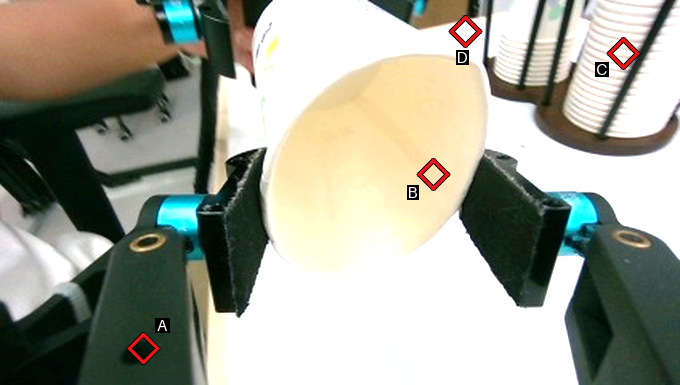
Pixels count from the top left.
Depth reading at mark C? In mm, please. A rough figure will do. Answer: Approx. 246 mm.
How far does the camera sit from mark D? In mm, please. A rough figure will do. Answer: Approx. 524 mm.
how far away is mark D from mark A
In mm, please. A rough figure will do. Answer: Approx. 586 mm.
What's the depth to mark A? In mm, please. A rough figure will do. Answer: Approx. 48 mm.
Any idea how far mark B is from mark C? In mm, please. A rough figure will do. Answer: Approx. 247 mm.
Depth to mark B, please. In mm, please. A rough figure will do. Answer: Approx. 99 mm.
